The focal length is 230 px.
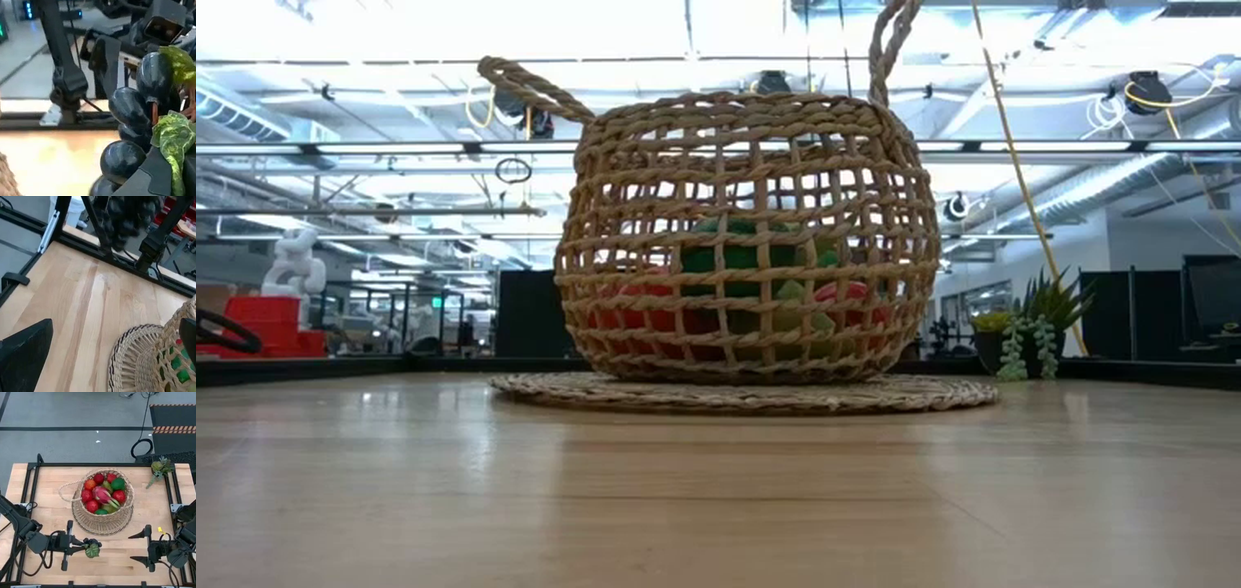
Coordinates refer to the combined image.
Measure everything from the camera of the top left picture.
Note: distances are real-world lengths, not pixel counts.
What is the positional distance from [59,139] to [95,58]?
38.5cm

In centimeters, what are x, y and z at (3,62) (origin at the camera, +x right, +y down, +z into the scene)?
(-135.9, -51.0, 384.4)

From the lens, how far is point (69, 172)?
540 millimetres

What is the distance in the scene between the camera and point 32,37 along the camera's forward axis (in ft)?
16.761

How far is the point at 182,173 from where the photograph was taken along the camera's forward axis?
0.077m

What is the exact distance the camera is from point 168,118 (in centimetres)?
10.1

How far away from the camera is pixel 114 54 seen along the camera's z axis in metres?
0.293

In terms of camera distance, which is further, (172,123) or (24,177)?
(24,177)

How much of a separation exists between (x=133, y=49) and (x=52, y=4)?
0.339 m

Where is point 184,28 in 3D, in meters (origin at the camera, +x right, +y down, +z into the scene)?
(0.110, -0.090, 0.288)

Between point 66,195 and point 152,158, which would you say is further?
point 66,195

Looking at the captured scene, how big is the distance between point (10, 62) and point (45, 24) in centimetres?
348.2

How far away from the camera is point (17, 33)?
5.467 meters

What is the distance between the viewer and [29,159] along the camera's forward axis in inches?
23.47

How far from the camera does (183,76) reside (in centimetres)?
12.2

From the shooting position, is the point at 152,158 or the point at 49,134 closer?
the point at 152,158
